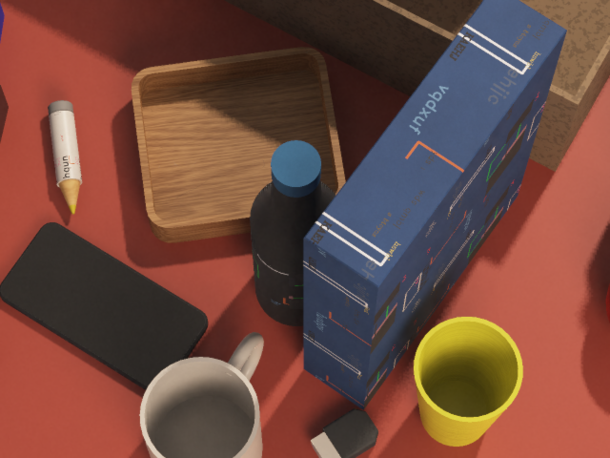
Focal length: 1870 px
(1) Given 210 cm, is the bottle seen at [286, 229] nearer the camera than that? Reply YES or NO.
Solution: YES
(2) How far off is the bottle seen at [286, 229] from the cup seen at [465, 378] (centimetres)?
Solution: Approximately 21 cm
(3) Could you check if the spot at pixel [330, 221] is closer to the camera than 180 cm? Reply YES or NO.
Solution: YES
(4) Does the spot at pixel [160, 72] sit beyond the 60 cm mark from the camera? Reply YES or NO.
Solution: YES
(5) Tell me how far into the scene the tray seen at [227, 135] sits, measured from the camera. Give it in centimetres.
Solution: Approximately 136 cm
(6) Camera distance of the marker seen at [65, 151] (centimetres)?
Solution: Approximately 134 cm
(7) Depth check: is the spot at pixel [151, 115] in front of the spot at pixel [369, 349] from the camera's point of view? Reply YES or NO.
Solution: NO
